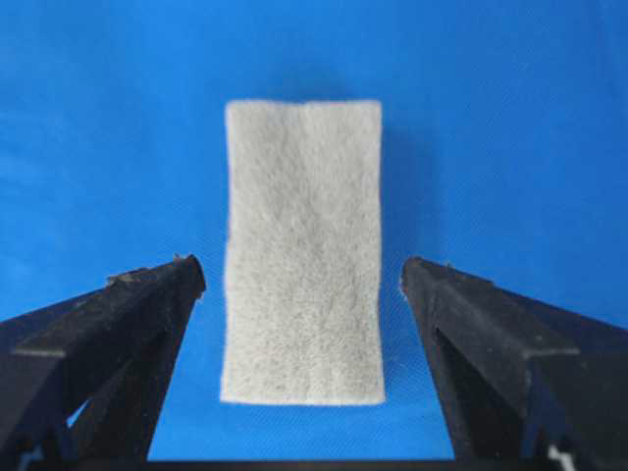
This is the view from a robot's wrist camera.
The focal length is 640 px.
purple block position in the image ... not found
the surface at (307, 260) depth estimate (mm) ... 238
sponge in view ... Y
